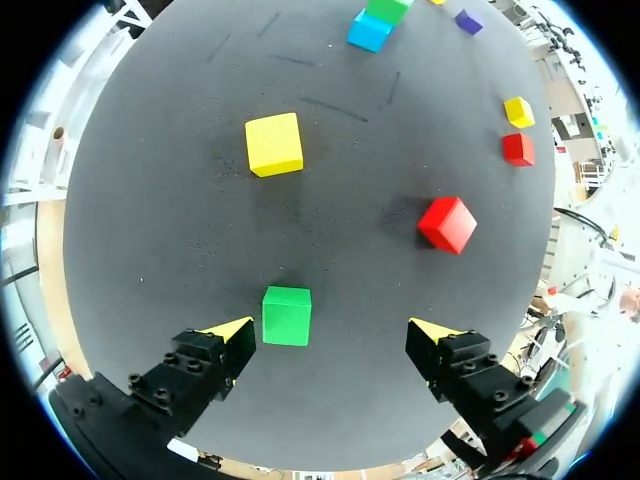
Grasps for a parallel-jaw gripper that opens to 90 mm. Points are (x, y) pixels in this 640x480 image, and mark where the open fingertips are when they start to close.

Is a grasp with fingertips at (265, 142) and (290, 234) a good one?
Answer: No

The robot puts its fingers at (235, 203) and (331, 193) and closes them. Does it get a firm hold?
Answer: No

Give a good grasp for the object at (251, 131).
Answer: [[238, 158], [316, 144]]

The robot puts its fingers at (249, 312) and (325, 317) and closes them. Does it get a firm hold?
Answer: Yes

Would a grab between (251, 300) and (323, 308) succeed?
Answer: Yes

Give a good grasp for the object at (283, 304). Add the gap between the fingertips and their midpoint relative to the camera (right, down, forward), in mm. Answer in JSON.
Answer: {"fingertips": [[251, 306], [323, 311]], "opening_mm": 52, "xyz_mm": [-30, 46, 142]}

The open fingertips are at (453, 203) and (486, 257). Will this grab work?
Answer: No

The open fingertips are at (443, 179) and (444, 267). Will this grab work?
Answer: Yes

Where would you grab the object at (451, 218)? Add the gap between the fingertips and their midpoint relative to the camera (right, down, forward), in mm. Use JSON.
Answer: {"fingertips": [[436, 182], [443, 264]], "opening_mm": 67, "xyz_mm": [88, -16, 150]}

